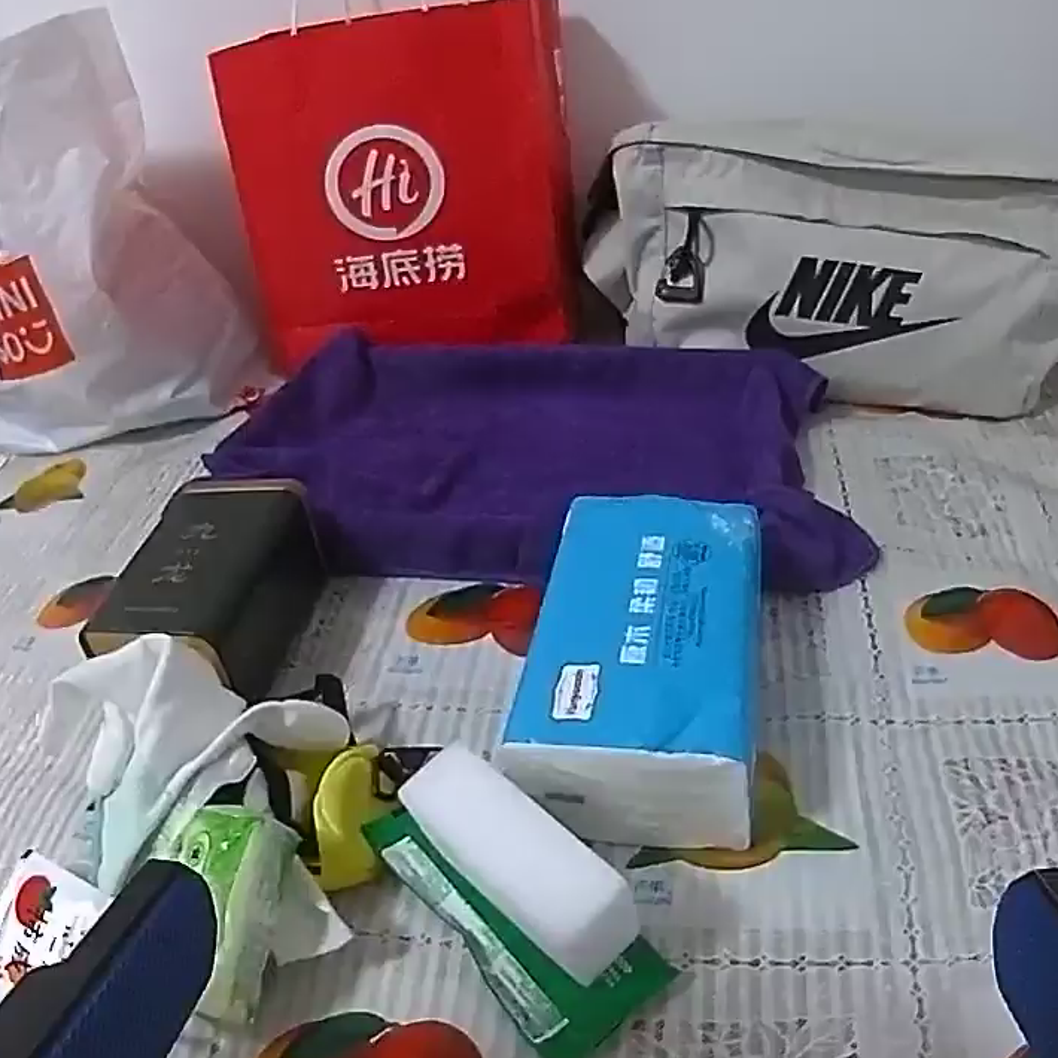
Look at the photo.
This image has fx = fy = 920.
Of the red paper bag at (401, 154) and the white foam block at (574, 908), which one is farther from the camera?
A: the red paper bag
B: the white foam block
A: the red paper bag
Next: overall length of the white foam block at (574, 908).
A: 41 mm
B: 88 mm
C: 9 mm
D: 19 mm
B: 88 mm
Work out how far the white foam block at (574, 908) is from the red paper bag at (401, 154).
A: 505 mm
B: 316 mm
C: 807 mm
A: 505 mm
